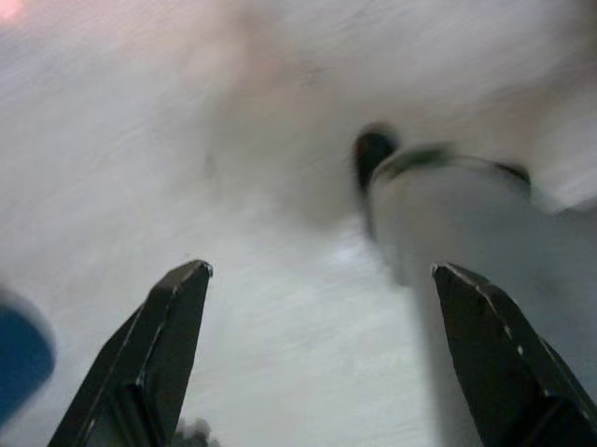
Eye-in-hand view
From where the picture was taken, the point at (x=267, y=191) is about 0.637 meters away.
Of the point at (x=130, y=365) and the point at (x=193, y=433), the one farther from the camera is the point at (x=193, y=433).
The estimated distance from the point at (x=352, y=17) to the point at (x=502, y=316) is 0.586 meters.
